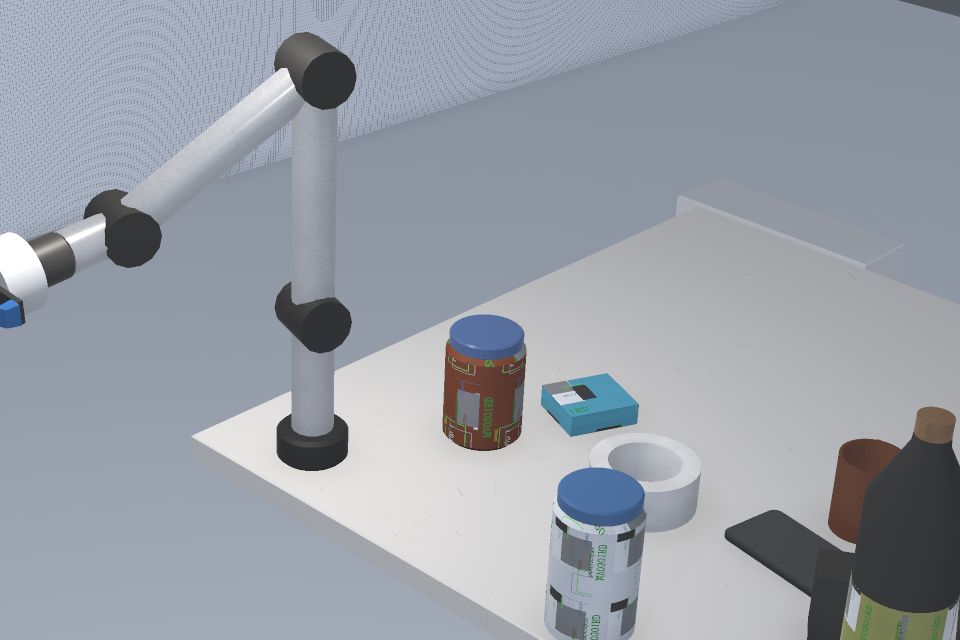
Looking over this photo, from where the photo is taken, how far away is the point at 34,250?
166.9 cm

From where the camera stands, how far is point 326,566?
3241 millimetres

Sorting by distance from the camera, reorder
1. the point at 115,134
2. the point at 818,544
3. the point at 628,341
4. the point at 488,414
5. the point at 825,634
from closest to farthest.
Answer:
the point at 825,634, the point at 818,544, the point at 488,414, the point at 628,341, the point at 115,134

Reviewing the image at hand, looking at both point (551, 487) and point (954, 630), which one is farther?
point (551, 487)

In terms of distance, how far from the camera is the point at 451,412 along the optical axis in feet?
6.31

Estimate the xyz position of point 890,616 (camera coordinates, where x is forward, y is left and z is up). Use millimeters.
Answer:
(1452, -329, -238)

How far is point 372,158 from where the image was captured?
495.4 cm

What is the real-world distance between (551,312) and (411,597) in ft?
3.55

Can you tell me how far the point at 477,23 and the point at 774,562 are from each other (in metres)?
3.71

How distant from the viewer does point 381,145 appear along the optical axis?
504.1cm

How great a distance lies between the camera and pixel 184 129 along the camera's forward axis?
4.63 m

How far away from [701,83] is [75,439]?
2700 millimetres

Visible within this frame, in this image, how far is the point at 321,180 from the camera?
1747mm

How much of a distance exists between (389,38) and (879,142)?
1.45 metres

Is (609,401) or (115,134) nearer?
(609,401)

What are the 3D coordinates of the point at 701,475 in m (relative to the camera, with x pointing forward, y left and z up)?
(1.908, -0.233, -0.164)

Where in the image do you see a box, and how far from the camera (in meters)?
(589,404), 1.978 meters

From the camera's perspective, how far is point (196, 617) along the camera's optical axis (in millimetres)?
3091
